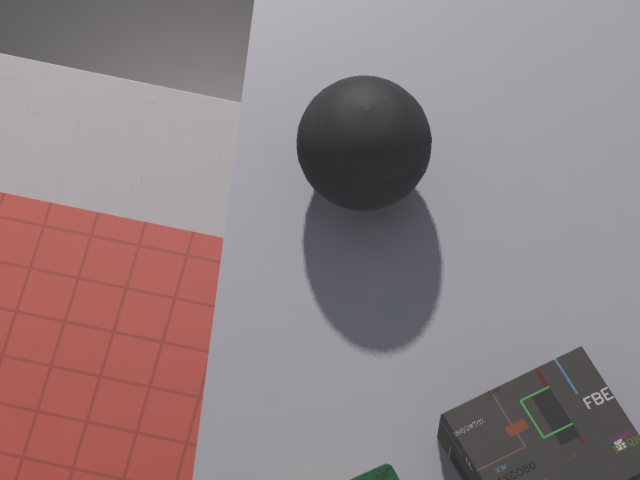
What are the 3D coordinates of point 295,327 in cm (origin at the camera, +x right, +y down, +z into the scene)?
(-1.2, 4.3, 107.9)

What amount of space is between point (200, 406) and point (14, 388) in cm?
11.6

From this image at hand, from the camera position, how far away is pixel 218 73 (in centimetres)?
228.8

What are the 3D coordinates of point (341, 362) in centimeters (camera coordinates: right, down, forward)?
(1.0, 5.9, 107.0)

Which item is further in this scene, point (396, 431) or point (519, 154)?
point (519, 154)

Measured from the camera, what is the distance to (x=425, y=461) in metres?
1.047

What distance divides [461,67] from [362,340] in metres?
0.167

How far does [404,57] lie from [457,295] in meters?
0.141

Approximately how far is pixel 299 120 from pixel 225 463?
19.3 centimetres

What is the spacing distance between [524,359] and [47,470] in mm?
393

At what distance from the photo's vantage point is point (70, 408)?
1371 mm

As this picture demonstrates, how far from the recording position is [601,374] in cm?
107.0

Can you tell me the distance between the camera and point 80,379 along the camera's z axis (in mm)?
1381

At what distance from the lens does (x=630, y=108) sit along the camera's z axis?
3.750ft

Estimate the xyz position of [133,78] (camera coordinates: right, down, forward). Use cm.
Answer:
(-19.2, -16.6, 228.3)

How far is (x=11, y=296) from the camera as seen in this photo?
4.617ft

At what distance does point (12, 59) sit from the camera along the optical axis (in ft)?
4.904

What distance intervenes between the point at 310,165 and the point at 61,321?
373mm

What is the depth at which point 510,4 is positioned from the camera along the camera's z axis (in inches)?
46.17
